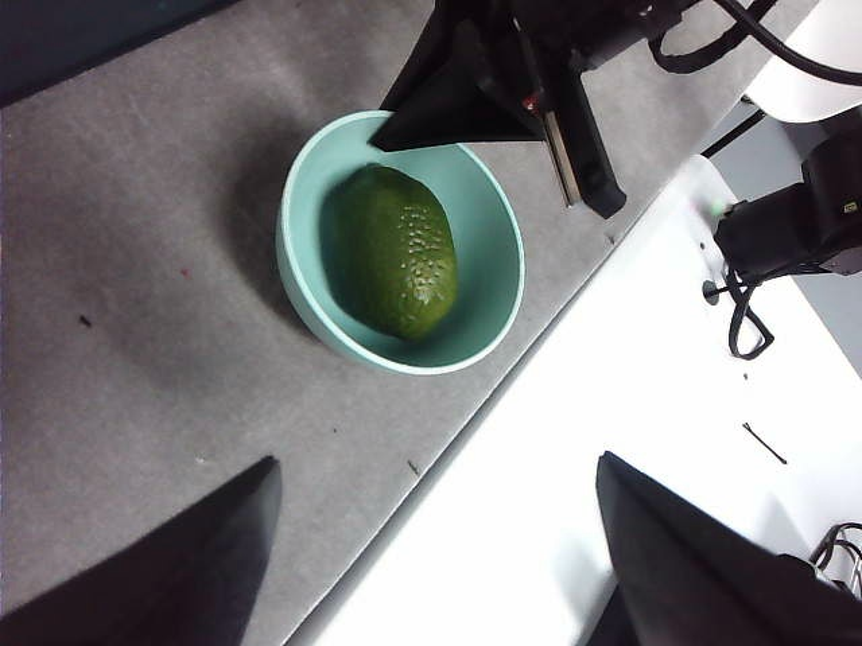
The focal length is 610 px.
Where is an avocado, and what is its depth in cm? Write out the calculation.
Position in the image: (392, 250)
Edge pixels: (393, 168), (393, 335)
Apparent size = 335 − 168 = 167 px
True size ≈ 7.8 cm
Distance = focal length × true size / apparent size = 610 × 7.8 / 167 = 28.5 cm
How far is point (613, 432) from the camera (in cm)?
38.4
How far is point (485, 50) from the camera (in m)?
0.247
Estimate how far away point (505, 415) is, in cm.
34.3
